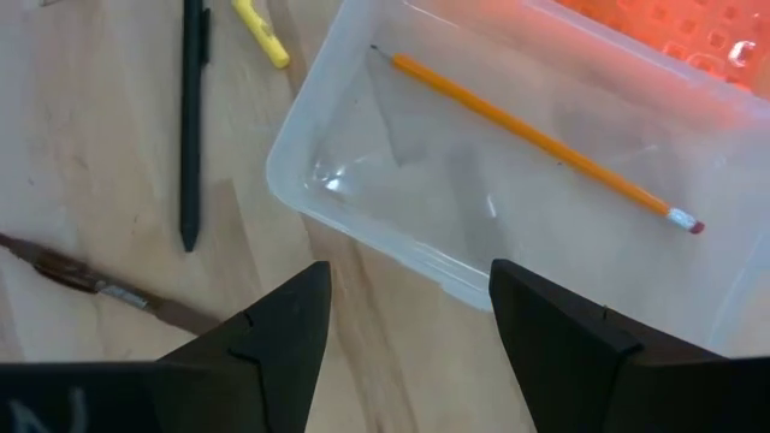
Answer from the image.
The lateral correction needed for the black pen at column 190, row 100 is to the left.
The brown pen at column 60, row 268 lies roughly 204 millimetres from the fingertips.
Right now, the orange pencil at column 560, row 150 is 134 millimetres from the gripper tips.
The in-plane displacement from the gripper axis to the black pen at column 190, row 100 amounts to 113 millimetres to the left and 41 millimetres up.
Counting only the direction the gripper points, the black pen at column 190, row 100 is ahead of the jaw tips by 118 millimetres.
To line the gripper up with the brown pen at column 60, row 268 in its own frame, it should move 181 millimetres to the left and 42 millimetres down.
